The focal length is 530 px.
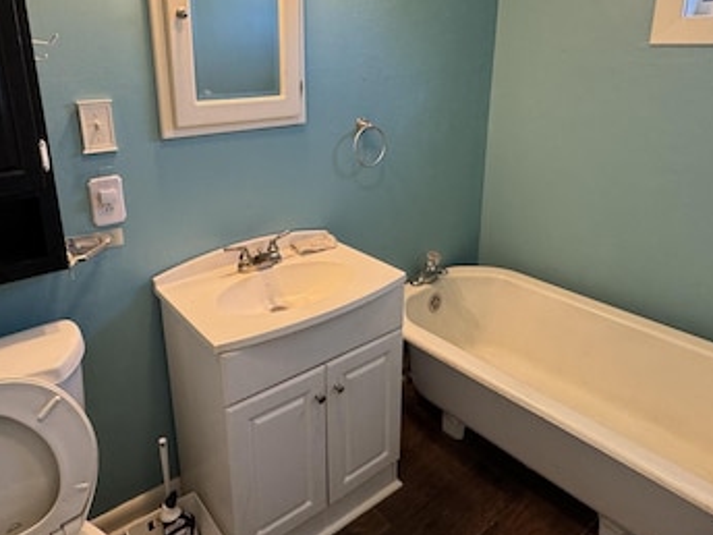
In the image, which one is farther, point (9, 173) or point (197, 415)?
point (197, 415)

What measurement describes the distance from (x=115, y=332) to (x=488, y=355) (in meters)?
1.55

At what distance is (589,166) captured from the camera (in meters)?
2.12

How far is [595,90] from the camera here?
200 cm

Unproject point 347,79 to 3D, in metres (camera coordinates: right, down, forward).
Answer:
(-0.04, -0.67, 1.79)

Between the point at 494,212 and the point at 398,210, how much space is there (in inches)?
22.7

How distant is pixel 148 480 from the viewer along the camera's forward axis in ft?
5.87

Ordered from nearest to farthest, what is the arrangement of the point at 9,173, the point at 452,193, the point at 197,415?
the point at 9,173 < the point at 197,415 < the point at 452,193

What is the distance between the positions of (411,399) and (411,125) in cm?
118

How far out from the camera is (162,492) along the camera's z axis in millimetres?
1828

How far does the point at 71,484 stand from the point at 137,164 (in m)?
0.80

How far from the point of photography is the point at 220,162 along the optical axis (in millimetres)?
1589

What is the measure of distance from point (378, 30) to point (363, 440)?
4.59 feet

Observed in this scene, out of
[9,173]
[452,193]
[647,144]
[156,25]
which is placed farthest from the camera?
[452,193]

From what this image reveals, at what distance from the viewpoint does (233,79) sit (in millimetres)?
1519

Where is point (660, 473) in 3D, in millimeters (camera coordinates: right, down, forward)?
(738, 489, 1418)

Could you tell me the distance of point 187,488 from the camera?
5.98 feet

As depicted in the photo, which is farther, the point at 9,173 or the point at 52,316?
the point at 52,316

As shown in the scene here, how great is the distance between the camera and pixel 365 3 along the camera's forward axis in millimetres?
1741

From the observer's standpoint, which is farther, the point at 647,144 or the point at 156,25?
the point at 647,144

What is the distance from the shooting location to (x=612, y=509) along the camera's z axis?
1702mm

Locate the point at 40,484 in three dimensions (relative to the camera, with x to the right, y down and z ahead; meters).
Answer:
(-0.71, 0.47, 1.21)

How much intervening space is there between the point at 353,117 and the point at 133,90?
0.78 m
